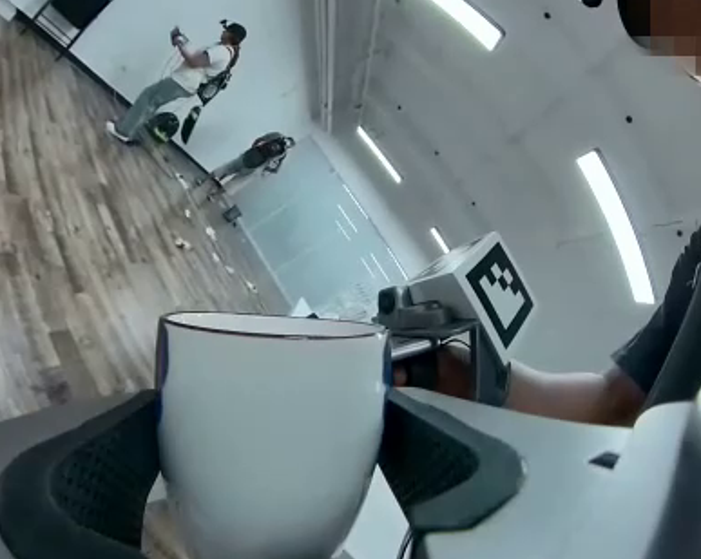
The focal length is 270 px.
**Answer this for the image: the cup located at (x=272, y=431) closer to the camera than the point at (x=279, y=198)? Reply YES or NO.**
YES.

**Find the distance between the point at (x=145, y=216) and the camera.**
162 cm.

**camera to the point at (x=326, y=203) distance pls**
556 cm.

**Find out if the point at (x=460, y=170) is farther than 800 cm from the camera
Reply YES or NO.**
NO.

**How much more depth does the point at (x=241, y=257) have than the point at (x=55, y=210)?**
301 cm.

**Range to the point at (x=182, y=114)?**
307 cm.

